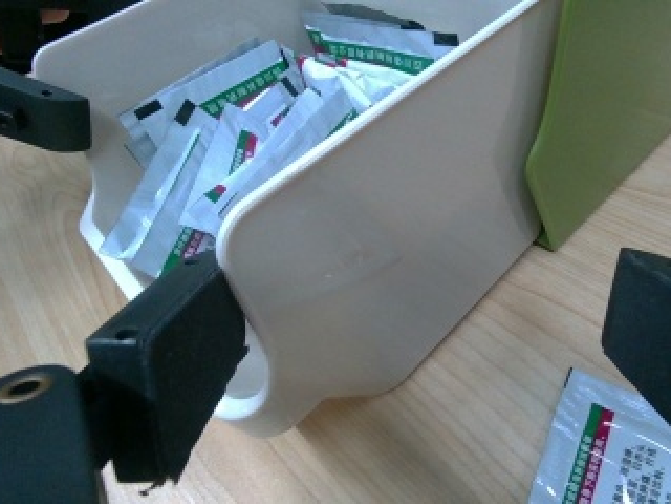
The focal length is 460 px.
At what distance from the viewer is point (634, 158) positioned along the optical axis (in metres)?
0.207

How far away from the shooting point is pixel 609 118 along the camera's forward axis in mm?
163

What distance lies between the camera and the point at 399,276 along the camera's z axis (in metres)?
0.125

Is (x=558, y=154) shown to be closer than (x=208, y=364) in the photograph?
No

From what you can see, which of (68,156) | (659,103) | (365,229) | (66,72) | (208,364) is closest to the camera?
(208,364)

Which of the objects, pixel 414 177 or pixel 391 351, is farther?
pixel 391 351

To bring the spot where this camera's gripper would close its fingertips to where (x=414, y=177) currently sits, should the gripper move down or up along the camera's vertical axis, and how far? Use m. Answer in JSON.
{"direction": "up", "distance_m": 0.023}

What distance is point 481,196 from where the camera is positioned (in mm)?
142

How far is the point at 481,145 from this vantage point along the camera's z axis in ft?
0.387

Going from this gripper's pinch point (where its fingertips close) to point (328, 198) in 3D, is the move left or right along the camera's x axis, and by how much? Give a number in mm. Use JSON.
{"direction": "left", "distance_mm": 21}

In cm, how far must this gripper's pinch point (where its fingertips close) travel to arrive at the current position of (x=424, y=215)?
1.7

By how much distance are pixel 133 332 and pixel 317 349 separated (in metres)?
0.052

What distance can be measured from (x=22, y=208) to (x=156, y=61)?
19.9 cm

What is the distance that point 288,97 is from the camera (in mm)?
190

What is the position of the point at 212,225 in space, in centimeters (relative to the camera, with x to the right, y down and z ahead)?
(-4.2, -0.9, 16.3)

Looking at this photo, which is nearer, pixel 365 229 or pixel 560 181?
pixel 365 229

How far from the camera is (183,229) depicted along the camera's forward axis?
16.6 centimetres

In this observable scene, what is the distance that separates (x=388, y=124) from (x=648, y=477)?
137mm

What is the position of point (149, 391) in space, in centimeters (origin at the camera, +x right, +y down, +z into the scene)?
(-2.5, 1.9, 6.5)

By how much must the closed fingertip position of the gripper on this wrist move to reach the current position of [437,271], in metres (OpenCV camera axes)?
(0.014, 0.000, 0.036)

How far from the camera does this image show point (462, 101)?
9.8 centimetres

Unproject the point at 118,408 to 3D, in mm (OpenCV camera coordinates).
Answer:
(-30, 22, 66)

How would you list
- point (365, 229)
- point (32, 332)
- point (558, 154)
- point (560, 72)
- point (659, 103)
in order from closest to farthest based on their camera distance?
point (365, 229) → point (560, 72) → point (558, 154) → point (659, 103) → point (32, 332)

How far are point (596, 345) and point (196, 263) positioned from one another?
150 millimetres

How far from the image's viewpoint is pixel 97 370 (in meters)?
0.065

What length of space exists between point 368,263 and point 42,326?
0.676 ft

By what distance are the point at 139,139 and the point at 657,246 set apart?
0.220 m
